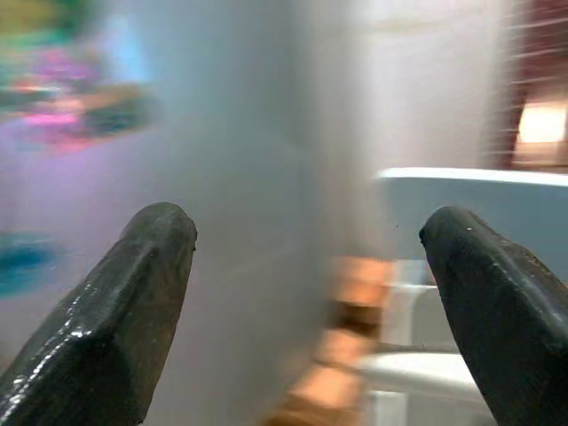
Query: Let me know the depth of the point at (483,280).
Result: I'd estimate 2.9 in.
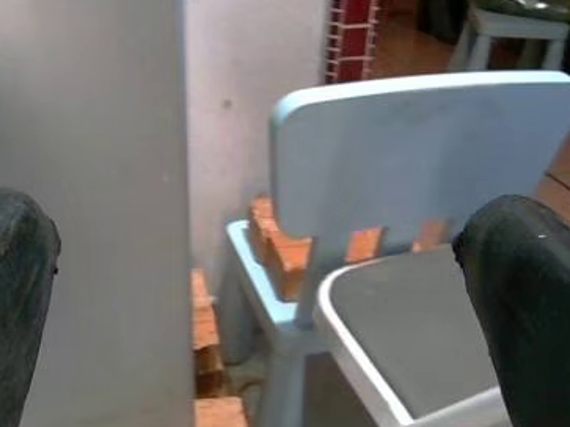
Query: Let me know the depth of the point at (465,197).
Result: I'd estimate 30.8 in.
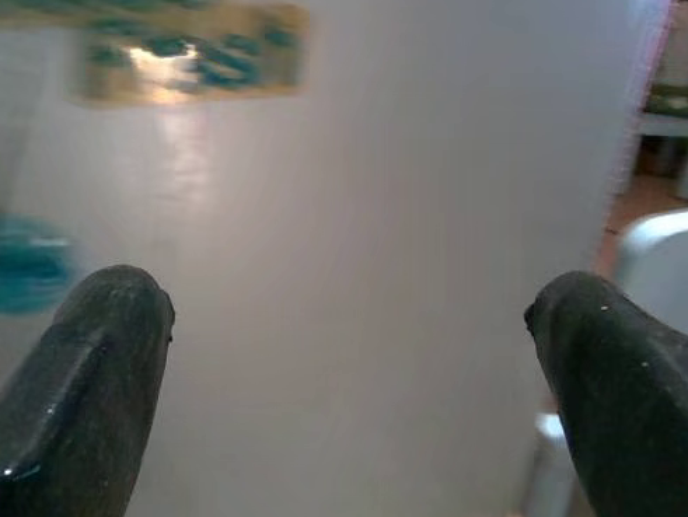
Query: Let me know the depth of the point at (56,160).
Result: I'd estimate 9.5 in.
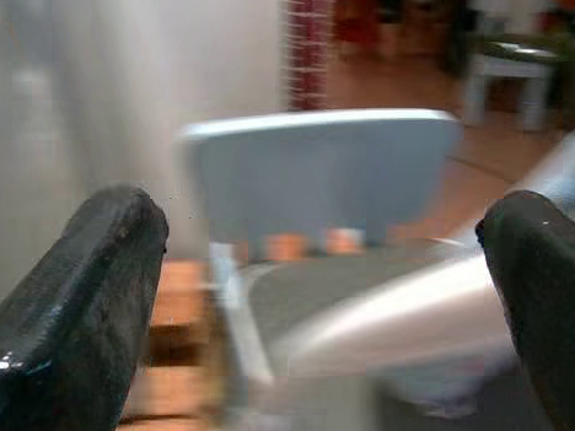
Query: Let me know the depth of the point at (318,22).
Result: I'd estimate 35.2 in.
